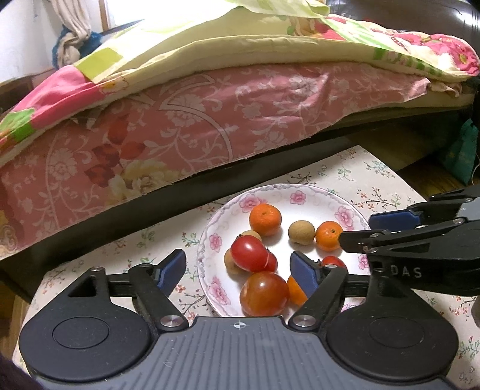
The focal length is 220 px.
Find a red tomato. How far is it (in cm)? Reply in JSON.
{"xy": [249, 252], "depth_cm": 18.6}
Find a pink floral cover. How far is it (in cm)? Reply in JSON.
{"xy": [105, 156], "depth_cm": 22.1}
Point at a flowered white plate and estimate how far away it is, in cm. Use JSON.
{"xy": [315, 205], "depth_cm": 26.1}
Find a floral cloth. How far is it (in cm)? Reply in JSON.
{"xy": [352, 174], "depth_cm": 32.1}
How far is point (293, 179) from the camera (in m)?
0.322
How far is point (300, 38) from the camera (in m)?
0.243
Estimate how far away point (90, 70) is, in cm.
18.4
